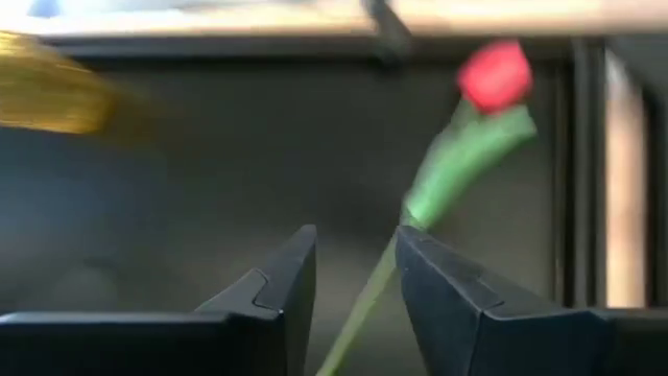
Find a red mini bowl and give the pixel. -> no red mini bowl in view
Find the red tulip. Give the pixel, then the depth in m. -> (494, 75), 0.235 m
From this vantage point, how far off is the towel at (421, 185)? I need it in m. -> not in the image
